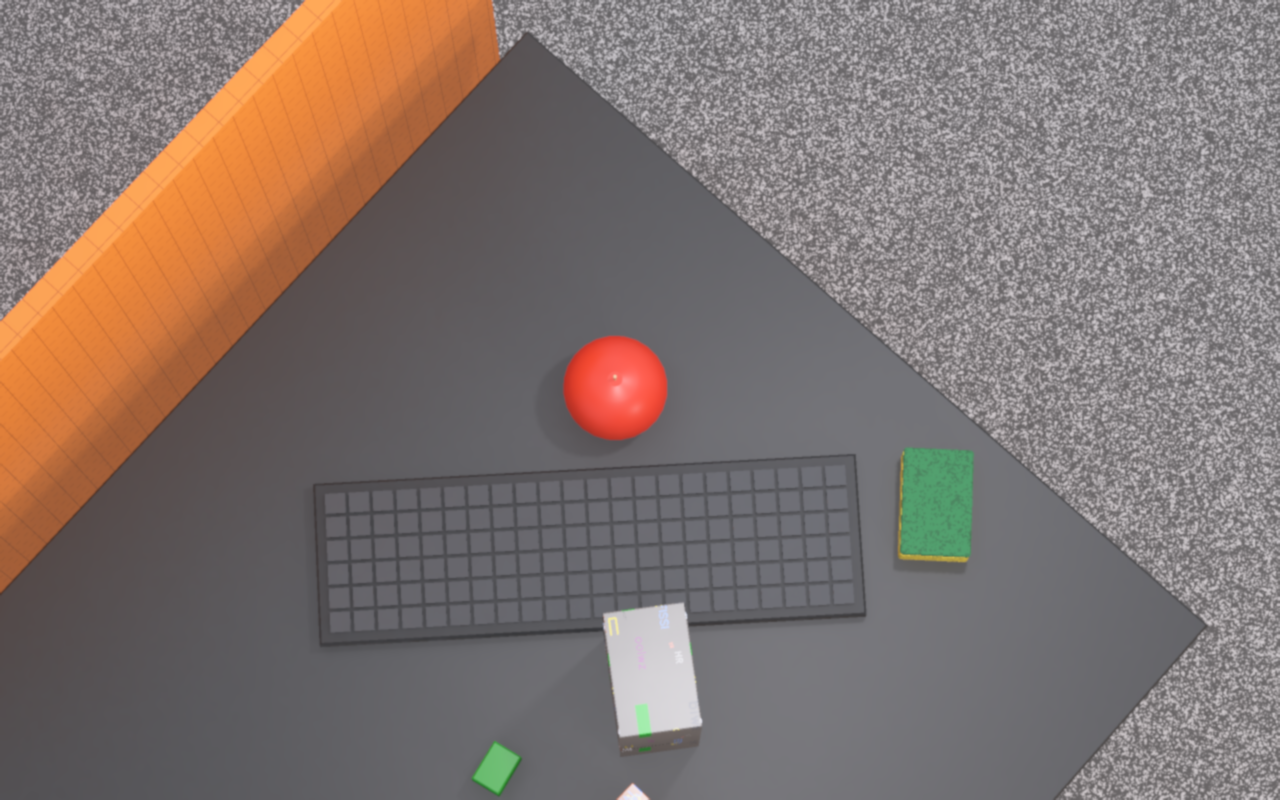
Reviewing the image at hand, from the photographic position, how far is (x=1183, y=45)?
12.426 ft

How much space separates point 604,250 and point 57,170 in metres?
0.94

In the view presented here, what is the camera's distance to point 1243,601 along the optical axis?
3.69 metres

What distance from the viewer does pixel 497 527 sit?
9.718ft

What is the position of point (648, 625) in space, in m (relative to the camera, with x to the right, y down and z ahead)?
(0.006, 0.169, 2.797)

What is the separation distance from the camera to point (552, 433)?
2.99m

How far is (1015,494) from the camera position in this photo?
2.98 metres

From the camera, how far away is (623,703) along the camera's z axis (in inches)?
109.71

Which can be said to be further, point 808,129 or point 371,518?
point 808,129

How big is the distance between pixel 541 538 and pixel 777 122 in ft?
3.03

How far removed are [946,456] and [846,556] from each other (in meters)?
0.11

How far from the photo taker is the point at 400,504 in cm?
296.5

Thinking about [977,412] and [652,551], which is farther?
[977,412]

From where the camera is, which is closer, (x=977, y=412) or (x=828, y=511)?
(x=828, y=511)

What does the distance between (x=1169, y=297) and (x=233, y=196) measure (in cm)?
120.0

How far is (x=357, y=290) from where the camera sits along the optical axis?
3.01m

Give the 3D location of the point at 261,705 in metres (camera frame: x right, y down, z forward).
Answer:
(-0.300, 0.242, 2.953)
